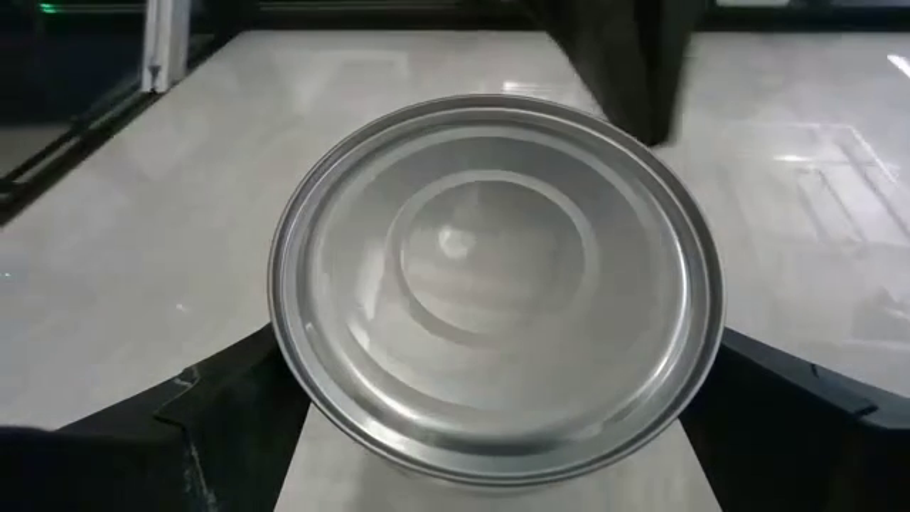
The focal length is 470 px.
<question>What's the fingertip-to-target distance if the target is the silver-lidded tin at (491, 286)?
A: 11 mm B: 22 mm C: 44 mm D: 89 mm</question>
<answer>B</answer>
